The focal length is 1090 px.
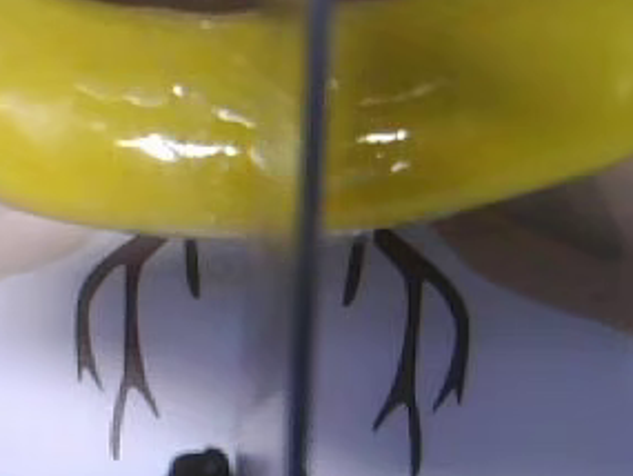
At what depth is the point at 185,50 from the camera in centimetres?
15.3

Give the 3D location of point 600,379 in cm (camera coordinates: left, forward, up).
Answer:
(-4.9, 19.5, -2.4)

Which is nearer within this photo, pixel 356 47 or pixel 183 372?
pixel 356 47

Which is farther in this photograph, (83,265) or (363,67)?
(83,265)

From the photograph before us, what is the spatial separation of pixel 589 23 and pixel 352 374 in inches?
2.87

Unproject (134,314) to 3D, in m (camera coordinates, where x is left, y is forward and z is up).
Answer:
(0.032, 0.190, -0.014)

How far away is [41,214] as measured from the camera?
0.158 metres

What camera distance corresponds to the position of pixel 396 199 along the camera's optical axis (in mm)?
156

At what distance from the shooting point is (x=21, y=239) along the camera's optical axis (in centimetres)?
18.7

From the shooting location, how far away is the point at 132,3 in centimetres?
18.1

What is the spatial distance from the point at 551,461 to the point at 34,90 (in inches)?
4.36

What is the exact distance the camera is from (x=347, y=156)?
15.2 centimetres

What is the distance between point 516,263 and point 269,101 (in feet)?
0.197

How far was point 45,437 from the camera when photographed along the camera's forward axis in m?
0.193

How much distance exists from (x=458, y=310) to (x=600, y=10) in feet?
0.194

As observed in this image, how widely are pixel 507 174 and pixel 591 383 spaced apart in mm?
55

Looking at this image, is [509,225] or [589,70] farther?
[509,225]

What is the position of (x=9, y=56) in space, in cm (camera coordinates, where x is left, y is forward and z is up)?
(4.3, 15.0, 2.5)

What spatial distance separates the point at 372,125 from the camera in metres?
0.152

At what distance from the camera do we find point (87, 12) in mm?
154

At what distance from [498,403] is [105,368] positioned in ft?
0.228
